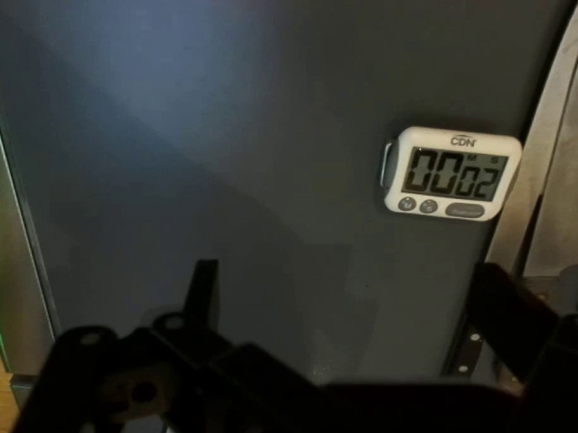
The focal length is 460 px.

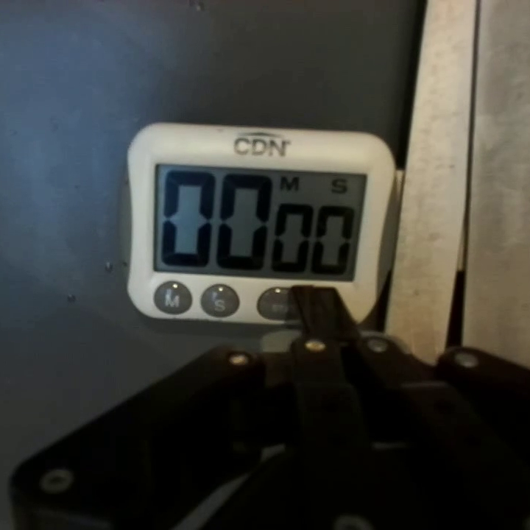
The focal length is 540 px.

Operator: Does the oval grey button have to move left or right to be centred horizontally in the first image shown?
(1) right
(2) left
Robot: (2) left
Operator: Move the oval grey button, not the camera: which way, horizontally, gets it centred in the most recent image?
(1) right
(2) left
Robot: (1) right
